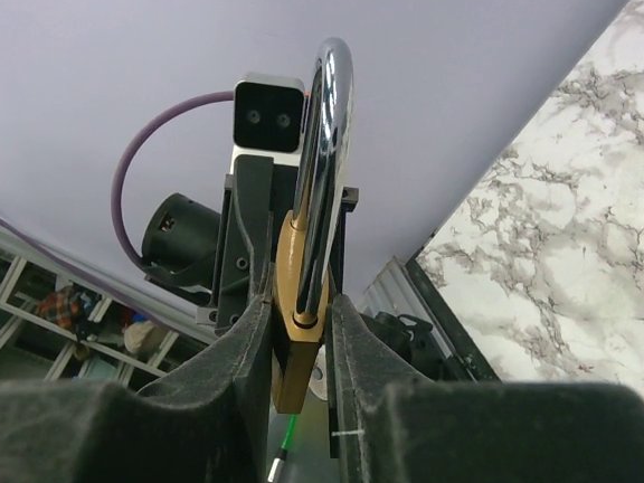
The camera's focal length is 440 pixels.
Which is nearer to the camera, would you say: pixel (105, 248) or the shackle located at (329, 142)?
the shackle located at (329, 142)
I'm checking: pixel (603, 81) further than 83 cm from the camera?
no
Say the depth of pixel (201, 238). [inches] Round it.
about 12 in
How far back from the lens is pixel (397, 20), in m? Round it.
about 0.65 m
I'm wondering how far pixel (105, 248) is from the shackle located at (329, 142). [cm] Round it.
about 74 cm
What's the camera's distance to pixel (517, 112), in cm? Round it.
about 73 cm
